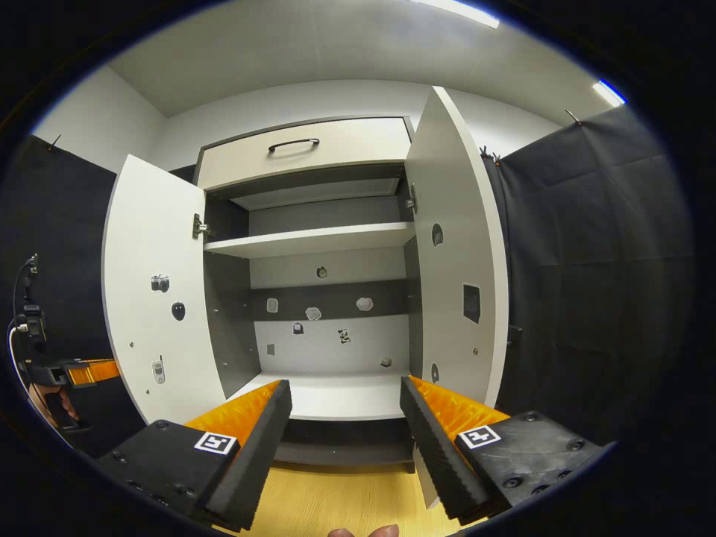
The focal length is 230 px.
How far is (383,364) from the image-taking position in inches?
25.75

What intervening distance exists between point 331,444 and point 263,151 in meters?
0.859

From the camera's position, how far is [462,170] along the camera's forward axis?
192mm

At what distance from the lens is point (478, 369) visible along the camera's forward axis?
0.180 metres

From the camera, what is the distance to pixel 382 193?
0.606 m

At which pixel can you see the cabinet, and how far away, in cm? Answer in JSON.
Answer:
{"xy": [316, 298], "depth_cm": 65.6}

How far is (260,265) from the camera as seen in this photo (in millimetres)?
652

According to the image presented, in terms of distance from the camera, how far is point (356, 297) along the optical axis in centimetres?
65.9

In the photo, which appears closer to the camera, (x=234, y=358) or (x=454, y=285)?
(x=454, y=285)

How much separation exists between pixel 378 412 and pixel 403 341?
0.290m

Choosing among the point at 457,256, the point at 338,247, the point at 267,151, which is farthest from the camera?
the point at 338,247

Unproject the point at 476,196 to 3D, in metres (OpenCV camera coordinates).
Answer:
(0.112, -0.078, 0.177)

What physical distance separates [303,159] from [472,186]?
13.62 inches

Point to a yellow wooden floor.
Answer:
(324, 500)

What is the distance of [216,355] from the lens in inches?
16.08

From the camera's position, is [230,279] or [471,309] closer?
[471,309]

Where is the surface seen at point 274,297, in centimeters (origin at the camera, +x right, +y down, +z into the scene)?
(-25.4, 9.9, 65.1)

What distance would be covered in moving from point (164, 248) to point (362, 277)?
0.523 metres

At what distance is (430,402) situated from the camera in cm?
9.6

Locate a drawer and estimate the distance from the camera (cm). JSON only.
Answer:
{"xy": [305, 154], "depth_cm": 39.7}
